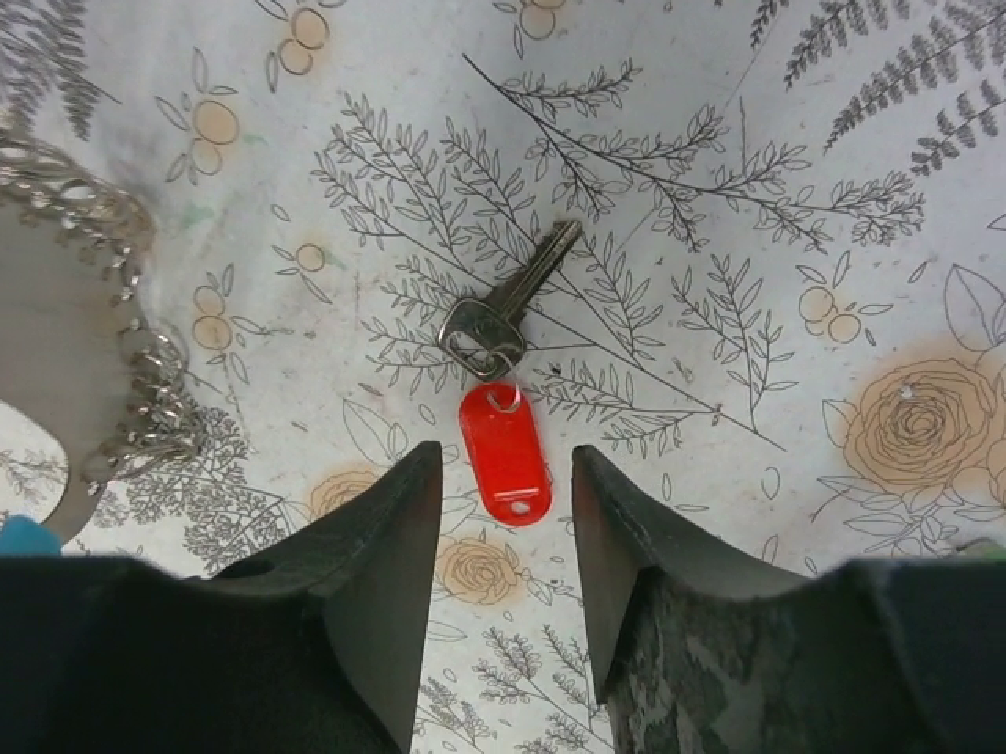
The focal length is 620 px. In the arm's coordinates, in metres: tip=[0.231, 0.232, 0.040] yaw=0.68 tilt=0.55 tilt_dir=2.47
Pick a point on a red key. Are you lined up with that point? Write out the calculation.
Red key: at (506, 472)
Spot straight below the gripper: (522, 410)
Gap right in the picture ≈ -0.004 m
Gap up in the picture ≈ -0.020 m
Picture right, in the arm's axes = (cos(yaw), sin(yaw)) = (cos(0.68), sin(0.68)) = (0.778, 0.629)
Picture up, in the arm's axes = (-sin(yaw), cos(yaw)) = (-0.629, 0.778)
Move = gap right × picture right + gap up × picture up = -0.004 × (0.778, 0.629) + (-0.020) × (-0.629, 0.778) = (0.009, -0.018) m
Goal = tip + move = (0.231, 0.232) + (0.009, -0.018) = (0.240, 0.214) m
Length of the move = √(0.009² + (-0.018)²) = 0.02012 m
Lined up (within 0.02 m)? 0.02012 ≥ 0.02, so no
